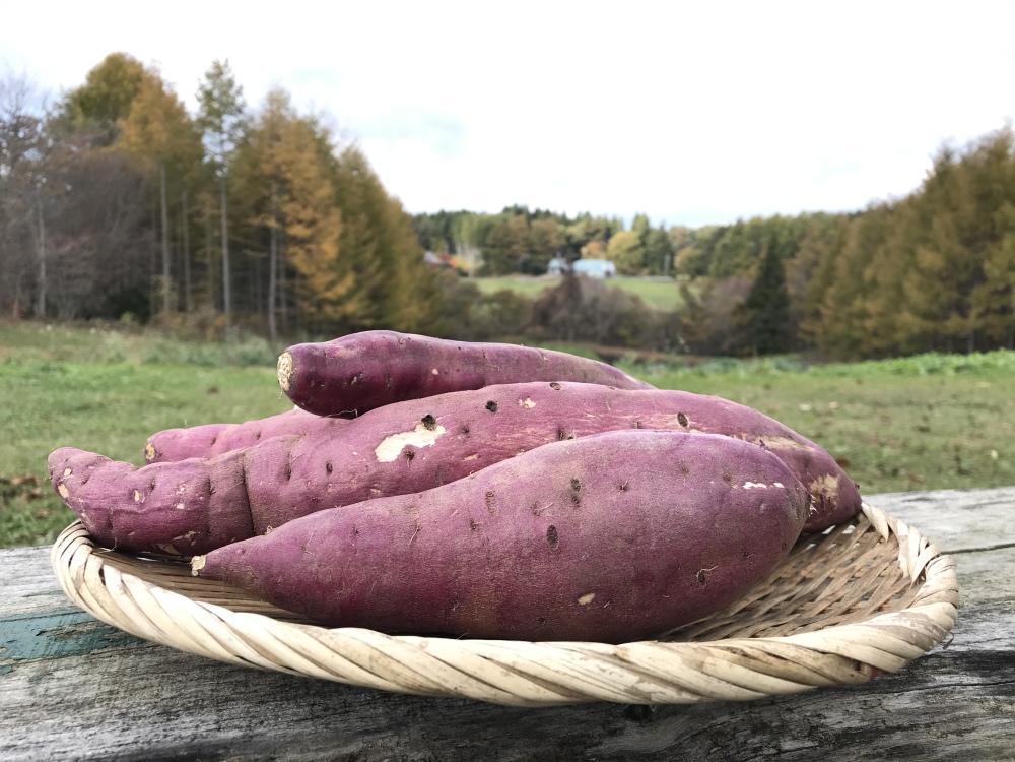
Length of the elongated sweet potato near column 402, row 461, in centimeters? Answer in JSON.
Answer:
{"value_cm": 31.6}
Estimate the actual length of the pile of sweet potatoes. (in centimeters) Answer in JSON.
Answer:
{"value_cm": 28.8}
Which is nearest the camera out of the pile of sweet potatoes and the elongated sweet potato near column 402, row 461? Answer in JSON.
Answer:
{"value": "pile of sweet potatoes"}
